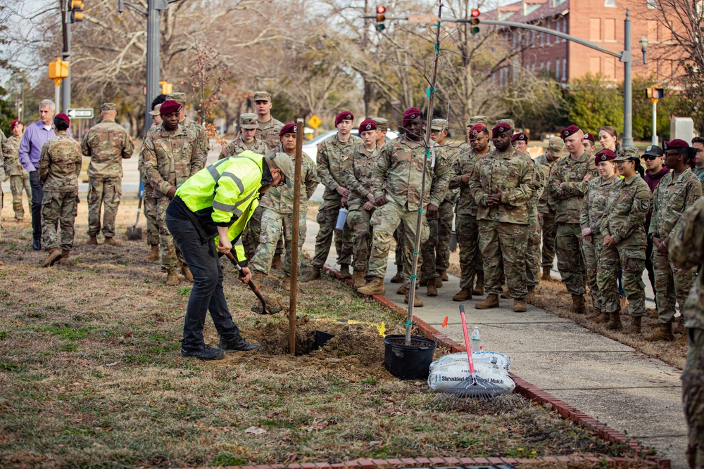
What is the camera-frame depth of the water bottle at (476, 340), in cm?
771.9
